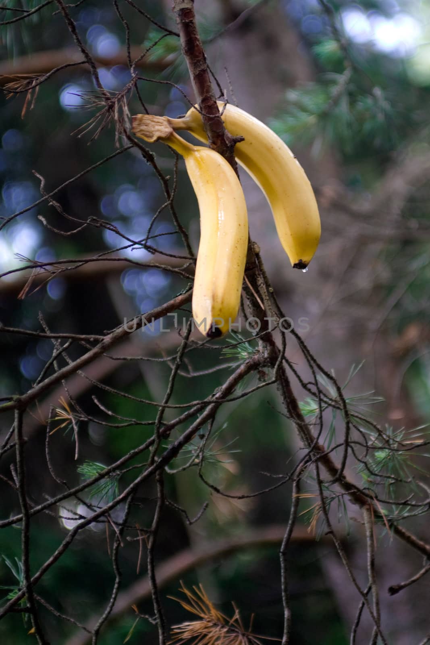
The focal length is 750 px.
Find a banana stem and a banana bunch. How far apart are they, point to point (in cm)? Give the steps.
Banana stem: at (160, 132), depth ≈ 64.0 cm
Banana bunch: at (233, 206), depth ≈ 61.4 cm
Difference in the image plane ≈ 9.2 cm
Depth difference = 64.0 − 61.4 = 2.6 cm
Distance = √(difference in the image plane² + depth difference²) = √(9.2² + 2.6²) = 9.6 cm
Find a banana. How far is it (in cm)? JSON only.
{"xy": [213, 226], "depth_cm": 60.7}
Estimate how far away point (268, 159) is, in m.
0.67
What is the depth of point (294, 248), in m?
0.68
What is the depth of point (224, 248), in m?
0.59
